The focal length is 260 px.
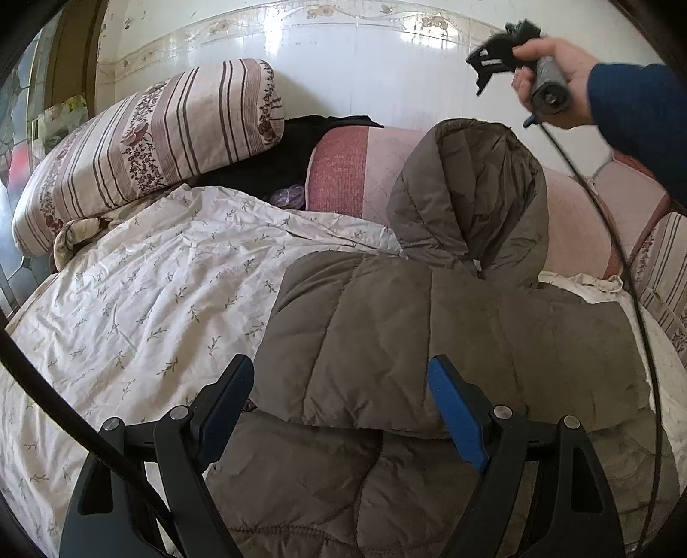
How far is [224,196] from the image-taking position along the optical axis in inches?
16.39

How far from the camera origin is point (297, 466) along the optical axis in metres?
0.13

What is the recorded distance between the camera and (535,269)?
0.32m

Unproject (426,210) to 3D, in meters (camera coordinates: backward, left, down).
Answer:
(-0.323, -0.110, -0.100)

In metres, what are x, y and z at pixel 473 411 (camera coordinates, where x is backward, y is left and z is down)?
(-0.070, -0.042, 0.040)

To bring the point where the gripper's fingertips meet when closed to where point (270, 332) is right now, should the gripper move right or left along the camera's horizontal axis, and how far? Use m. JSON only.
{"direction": "left", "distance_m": 0.053}

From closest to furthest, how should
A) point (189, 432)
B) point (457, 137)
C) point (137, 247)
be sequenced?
1. point (189, 432)
2. point (457, 137)
3. point (137, 247)

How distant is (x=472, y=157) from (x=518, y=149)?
107 millimetres

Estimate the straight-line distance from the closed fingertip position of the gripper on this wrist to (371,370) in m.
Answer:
0.04

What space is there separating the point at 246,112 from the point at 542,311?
50.8 cm

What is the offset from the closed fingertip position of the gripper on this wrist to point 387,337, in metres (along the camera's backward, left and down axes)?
(-0.045, -0.031, -0.001)

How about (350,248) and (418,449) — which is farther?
(350,248)

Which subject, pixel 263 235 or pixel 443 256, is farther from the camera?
pixel 263 235

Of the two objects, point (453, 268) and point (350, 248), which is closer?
point (453, 268)

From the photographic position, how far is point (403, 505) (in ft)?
0.38

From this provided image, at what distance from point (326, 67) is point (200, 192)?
1.480 feet

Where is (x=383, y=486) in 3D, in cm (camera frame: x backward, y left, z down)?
(-12.6, -2.5, 12.2)

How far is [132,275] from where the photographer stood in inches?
11.86

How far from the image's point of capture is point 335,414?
0.15m

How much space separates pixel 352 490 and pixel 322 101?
74.3cm

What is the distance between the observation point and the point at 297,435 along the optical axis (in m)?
0.15

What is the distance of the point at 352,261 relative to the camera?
255mm

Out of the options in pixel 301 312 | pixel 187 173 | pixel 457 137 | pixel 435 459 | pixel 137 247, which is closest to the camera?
pixel 435 459

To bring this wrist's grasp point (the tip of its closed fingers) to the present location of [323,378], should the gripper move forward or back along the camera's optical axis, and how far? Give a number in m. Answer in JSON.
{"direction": "forward", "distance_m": 0.028}

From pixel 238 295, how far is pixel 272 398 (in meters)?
0.18

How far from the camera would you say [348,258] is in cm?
25.7

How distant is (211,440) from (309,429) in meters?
0.10
